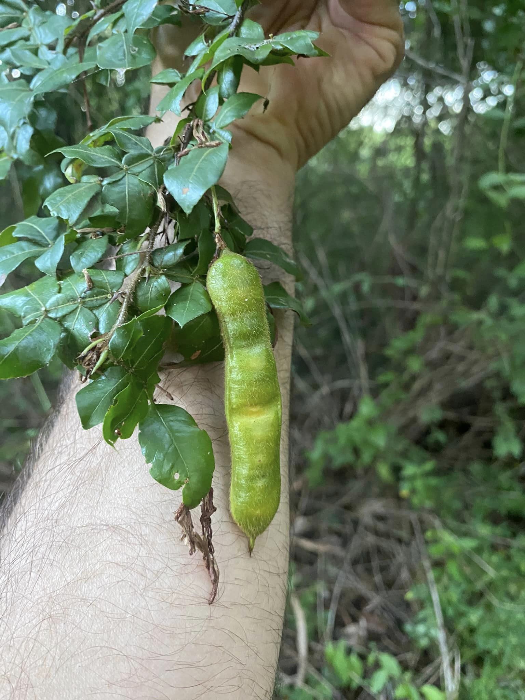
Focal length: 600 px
### Depth estimate for the green leaf seen at (177, 452), please. No need to be exact.
Maybe 23 cm.

### Quick one: depth of the twig seen at (136, 276)? No need to be exact.
Roughly 24 cm from the viewpoint.

### How far away from the viewer does the green seed pod seen at (249, 392) sit? No need to be exact.
27 cm or so.

### Estimate the real-world distance between the green leaf seen at (177, 452) and the green seed pod seen at (249, 392). No need to be exact.
Estimated: 5 cm.

### Work out how far pixel (158, 412) is from the camera's viewpoint. No need to be exact.
Its depth is about 24 cm.

